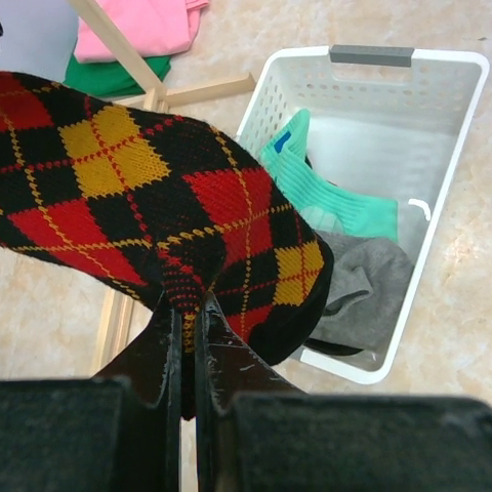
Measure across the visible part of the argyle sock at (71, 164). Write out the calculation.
Real size ≈ 6.0 cm
Edges: (34, 257), (98, 99)
Size in pixels = √((98 - 34)² + (257 - 99)²) = 170 px
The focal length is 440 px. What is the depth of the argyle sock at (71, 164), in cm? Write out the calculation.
Distance from the camera = focal length · real size / size in pixels = 440 · 6.0 / 170 = 15.5 cm
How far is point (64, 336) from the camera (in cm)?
59.0
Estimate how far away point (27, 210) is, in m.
0.151
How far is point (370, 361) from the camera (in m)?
0.383
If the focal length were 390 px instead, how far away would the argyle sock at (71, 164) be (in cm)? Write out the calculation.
Distance from the camera = focal length · real size / size in pixels = 390 · 6.0 / 170 = 13.8 cm
